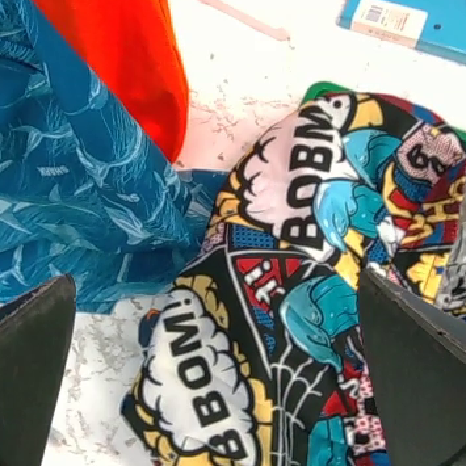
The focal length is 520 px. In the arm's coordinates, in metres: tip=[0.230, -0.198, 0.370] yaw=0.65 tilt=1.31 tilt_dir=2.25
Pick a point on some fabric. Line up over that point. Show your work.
Fabric: pixel (248, 406)
Spot straight below the gripper: (247, 385)
Offset right in the picture ≈ 0.000 m
Offset up in the picture ≈ -0.013 m
Picture right, in the arm's axes = (cos(yaw), sin(yaw)) = (cos(0.65), sin(0.65)) = (0.796, 0.605)
Picture up, in the arm's axes = (-sin(yaw), cos(yaw)) = (-0.605, 0.796)
Move = offset right × picture right + offset up × picture up = 0.000 × (0.796, 0.605) + (-0.013) × (-0.605, 0.796) = (0.008, -0.010) m
Target = tip + move = (0.230, -0.198) + (0.008, -0.010) = (0.238, -0.208) m
Length of the move = √(0.008² + (-0.010)²) = 0.013 m
Lined up already (within 0.02 m)? 0.013 < 0.02, so yes
